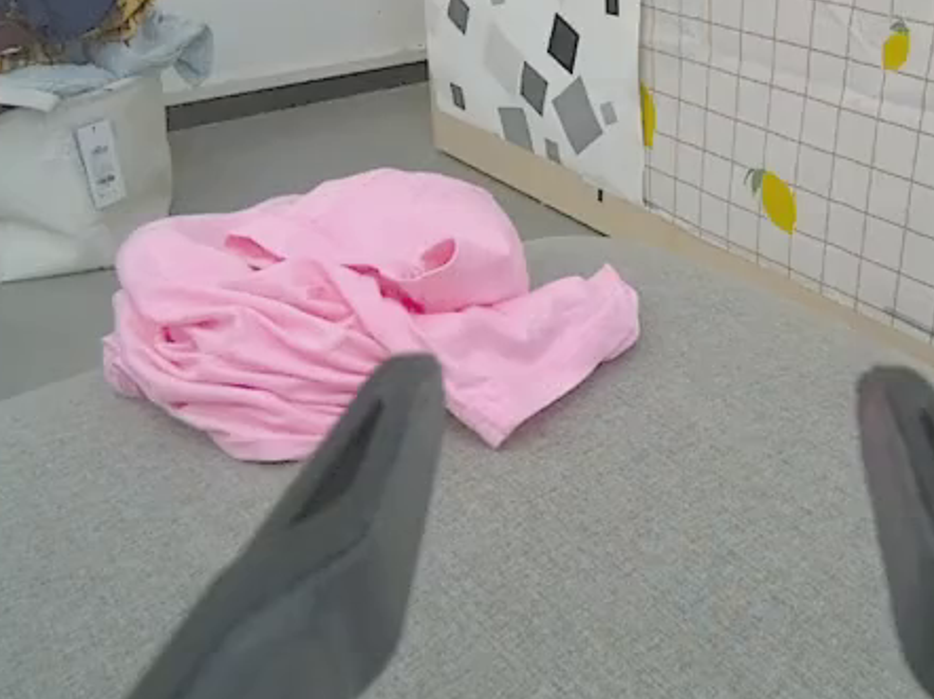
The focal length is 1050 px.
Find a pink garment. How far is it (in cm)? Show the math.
Position in the image: (277, 294)
Endpoints: (114, 331), (632, 293)
Size in the image = sqrt((632 - 114)^2 + (331 - 293)^2) = 519 px
True size: about 21.8 cm
Distance from the camera = focal length * true size / size in the image = 1050 * 21.8 / 519 = 44.1 cm
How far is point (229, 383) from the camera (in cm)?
40.2
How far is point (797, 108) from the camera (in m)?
1.112
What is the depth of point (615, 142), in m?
1.367
